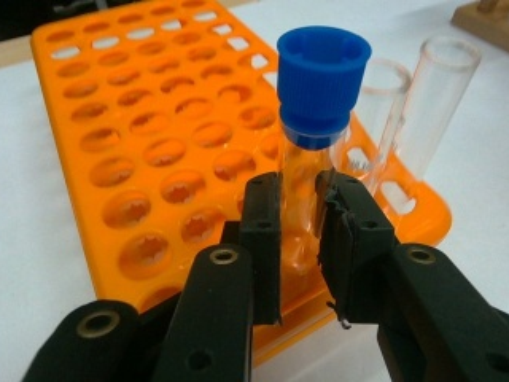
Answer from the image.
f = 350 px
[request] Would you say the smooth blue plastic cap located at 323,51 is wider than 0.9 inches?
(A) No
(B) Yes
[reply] A
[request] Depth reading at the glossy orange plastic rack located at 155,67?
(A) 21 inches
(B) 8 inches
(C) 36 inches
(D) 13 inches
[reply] B
